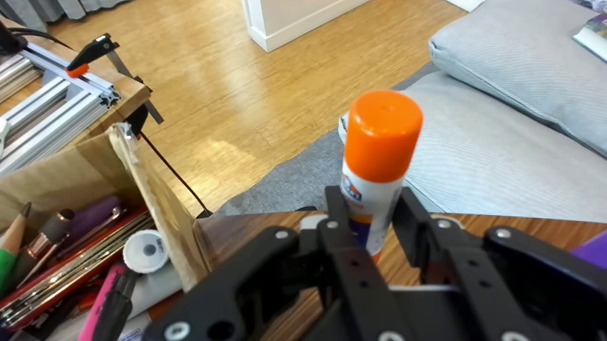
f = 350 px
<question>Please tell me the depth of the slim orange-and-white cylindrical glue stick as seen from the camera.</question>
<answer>5.2 in</answer>
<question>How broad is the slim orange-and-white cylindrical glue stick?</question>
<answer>1.0 in</answer>
